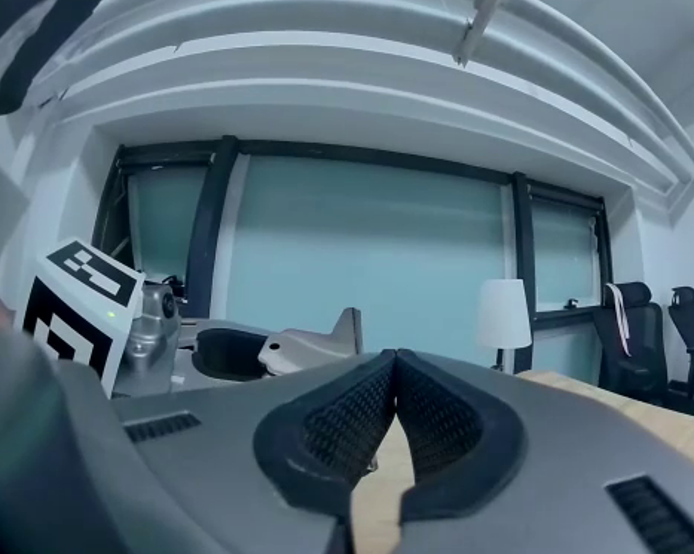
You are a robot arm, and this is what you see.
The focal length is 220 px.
From where this photo was taken, how far away is the spot at pixel <378, 315> (meters)? A rough figure will do. Leave out the unit.
1.08
Q: distance between the spot at pixel <378, 315> and the spot at pixel <574, 302> (meters)? A rough figure will do. Leave out the unit.
1.32
how far is the spot at pixel <302, 327> from the spot at pixel <574, 263> in real life
Answer in meters. A rough figure will do. Leave out the unit.
1.78
Could you work out the distance between the spot at pixel <361, 277> and the spot at pixel <546, 247> (meters)? A rough figure will do. Leave out the unit.
1.18
The spot at pixel <361, 277> — depth (meters)? A rough figure will do. Leave out the unit.
1.08
I'd like the distance from the camera to the spot at pixel <574, 263>. Answer in meters. A rough figure will do. Leave out the unit.
1.06
the spot at pixel <546, 247> further than 2 metres from cam
No.
What's the camera's distance to the spot at pixel <302, 327> (meters)? A rough figure will do. Leave out the unit.
1.08
